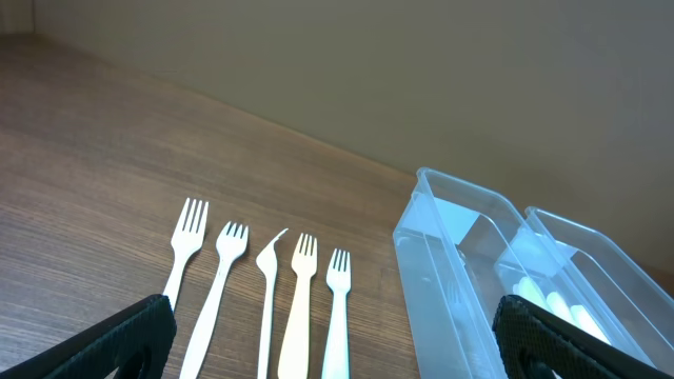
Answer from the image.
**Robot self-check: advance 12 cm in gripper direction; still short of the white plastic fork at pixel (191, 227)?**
Yes.

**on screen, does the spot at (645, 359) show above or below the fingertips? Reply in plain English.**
The spot at (645, 359) appears below the fingertips in the photo.

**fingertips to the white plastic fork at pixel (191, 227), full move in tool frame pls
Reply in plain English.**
Using the gripper's own axes, the move from the fingertips to the white plastic fork at pixel (191, 227) is 14.3 cm to the left, 10.7 cm down and 21.2 cm forward.

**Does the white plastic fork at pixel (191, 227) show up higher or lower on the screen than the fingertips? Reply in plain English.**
The white plastic fork at pixel (191, 227) is higher in the 2D image.

